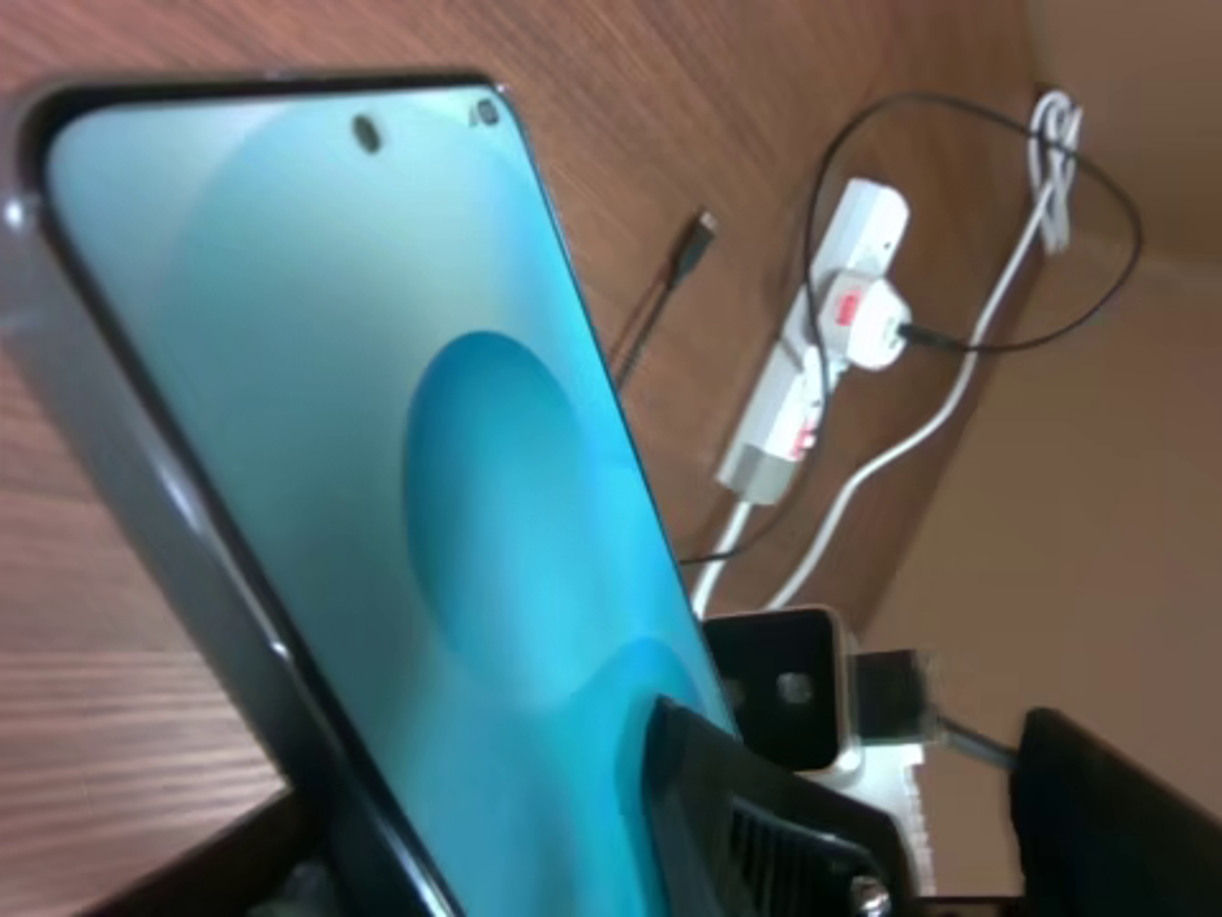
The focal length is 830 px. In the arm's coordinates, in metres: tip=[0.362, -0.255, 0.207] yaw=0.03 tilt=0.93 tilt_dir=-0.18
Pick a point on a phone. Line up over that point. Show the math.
Phone: at (260, 253)
Going straight down, the gripper lands at: (626, 683)
Gap right in the picture ≈ -0.018 m
Gap up in the picture ≈ 0.058 m
Picture right, in the arm's axes = (cos(yaw), sin(yaw)) = (cos(0.03), sin(0.03)) = (1.000, 0.030)
Picture up, in the arm's axes = (-sin(yaw), cos(yaw)) = (-0.030, 1.000)
Move = gap right * picture right + gap up * picture up = -0.018 * (1.000, 0.030) + 0.058 * (-0.030, 1.000) = (-0.020, 0.057) m
Goal = tip + move = (0.362, -0.255) + (-0.020, 0.057) = (0.342, -0.198) m
Distance to move = sqrt((-0.020)^2 + 0.057^2) = 0.060 m
Already lined up (within 0.02 m)? 0.060 >= 0.02, so no
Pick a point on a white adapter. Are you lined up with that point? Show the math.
White adapter: at (861, 306)
Going straight down, the gripper lands at: (626, 683)
Gap right in the picture ≈ 0.329 m
Gap up in the picture ≈ -0.115 m (measured parallel to the ground, though from here the point appears above the landing spot)
Picture right, in the arm's axes = (cos(yaw), sin(yaw)) = (cos(0.03), sin(0.03)) = (1.000, 0.030)
Picture up, in the arm's axes = (-sin(yaw), cos(yaw)) = (-0.030, 1.000)
Move = gap right * picture right + gap up * picture up = 0.329 * (1.000, 0.030) + (-0.115) * (-0.030, 1.000) = (0.332, -0.105) m
Goal = tip + move = (0.362, -0.255) + (0.332, -0.105) = (0.694, -0.360) m
Distance to move = sqrt(0.332^2 + (-0.105)^2) = 0.348 m
Lined up (within 0.02 m)? 0.348 >= 0.02, so no
